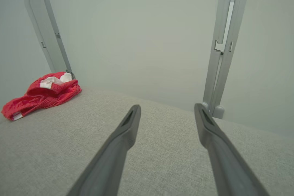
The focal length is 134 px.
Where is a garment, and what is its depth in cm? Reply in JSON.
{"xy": [42, 94], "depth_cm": 33.4}
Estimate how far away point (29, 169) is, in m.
0.193
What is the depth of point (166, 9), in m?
0.508
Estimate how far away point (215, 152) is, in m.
0.071
